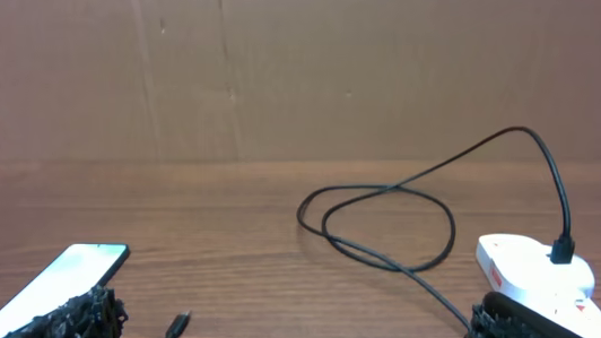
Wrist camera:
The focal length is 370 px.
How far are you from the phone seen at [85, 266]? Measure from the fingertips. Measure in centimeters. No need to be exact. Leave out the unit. 38
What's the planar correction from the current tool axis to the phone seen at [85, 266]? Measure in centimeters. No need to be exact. left: 23, then down: 18
